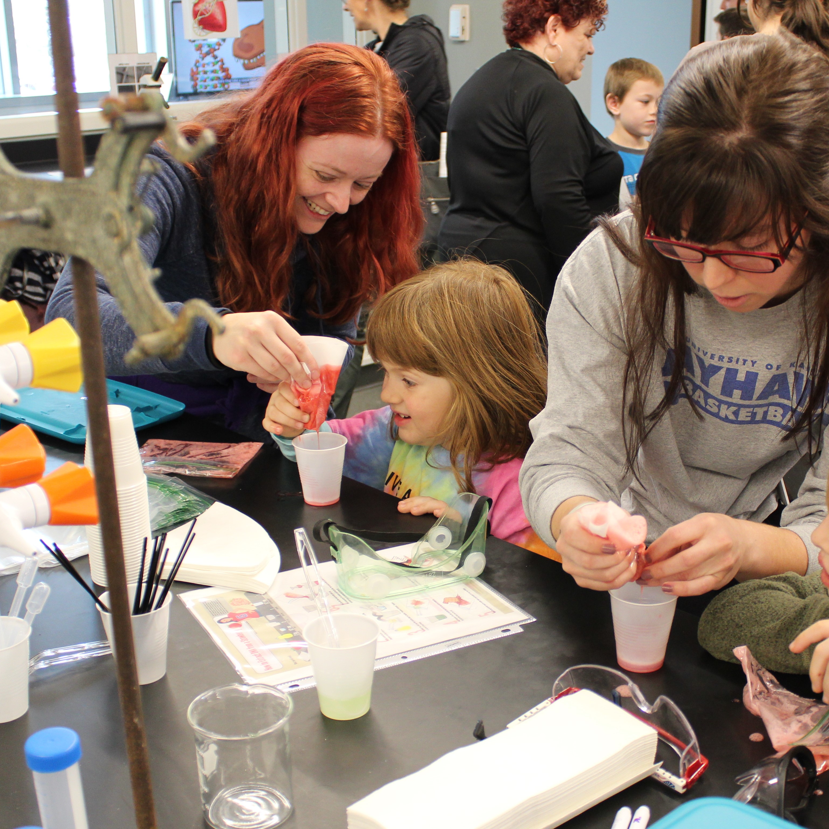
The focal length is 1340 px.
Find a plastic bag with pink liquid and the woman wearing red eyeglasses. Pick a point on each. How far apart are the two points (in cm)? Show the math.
Plastic bag with pink liquid: pixel (799, 715), depth ≈ 114.6 cm
Woman wearing red eyeglasses: pixel (730, 331), depth ≈ 144.0 cm
Difference across the image ≈ 34.6 cm
Depth difference = 144.0 - 114.6 = 29.4 cm
Total distance = √(difference across the image² + depth difference²) = √(34.6² + 29.4²) = 45.4 cm
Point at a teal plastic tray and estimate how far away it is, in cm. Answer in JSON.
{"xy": [75, 410], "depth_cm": 179.1}
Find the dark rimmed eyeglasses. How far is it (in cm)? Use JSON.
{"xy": [723, 255], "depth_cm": 123.5}
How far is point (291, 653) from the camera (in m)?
1.228
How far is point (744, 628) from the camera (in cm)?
122.4
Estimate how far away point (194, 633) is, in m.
1.261
